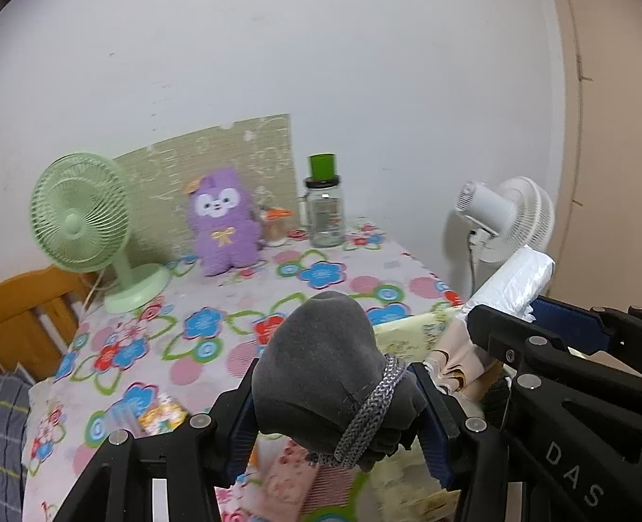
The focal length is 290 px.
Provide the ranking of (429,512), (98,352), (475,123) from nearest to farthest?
(429,512), (98,352), (475,123)

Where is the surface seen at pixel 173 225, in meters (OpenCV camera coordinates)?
(-0.350, -0.090, 0.633)

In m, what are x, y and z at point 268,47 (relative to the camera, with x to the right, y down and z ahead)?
(-0.122, -0.478, 0.517)

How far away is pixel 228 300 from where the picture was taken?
0.480 m

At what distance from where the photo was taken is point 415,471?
128mm

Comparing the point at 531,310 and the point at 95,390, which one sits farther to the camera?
the point at 95,390

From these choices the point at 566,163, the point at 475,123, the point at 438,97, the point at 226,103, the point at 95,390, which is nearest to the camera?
the point at 95,390

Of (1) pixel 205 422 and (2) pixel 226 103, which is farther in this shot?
(2) pixel 226 103

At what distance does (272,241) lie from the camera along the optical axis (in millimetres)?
642

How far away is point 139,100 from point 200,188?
0.874 feet

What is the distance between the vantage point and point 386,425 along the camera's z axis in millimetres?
73

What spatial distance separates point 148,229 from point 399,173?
0.653 m

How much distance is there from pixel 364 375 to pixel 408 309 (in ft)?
1.146

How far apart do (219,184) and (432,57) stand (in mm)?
639

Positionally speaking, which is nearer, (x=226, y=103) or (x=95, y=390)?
(x=95, y=390)

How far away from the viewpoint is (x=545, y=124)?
77.8 cm

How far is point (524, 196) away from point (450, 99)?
33.6 centimetres

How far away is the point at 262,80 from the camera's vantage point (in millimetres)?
551

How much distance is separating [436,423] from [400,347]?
18.5 centimetres

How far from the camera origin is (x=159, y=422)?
0.245m

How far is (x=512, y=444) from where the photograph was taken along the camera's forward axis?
5.2 cm

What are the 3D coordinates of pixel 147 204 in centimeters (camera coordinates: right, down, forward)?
(-40.6, -14.0, 59.0)

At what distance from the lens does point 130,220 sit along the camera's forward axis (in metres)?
0.426
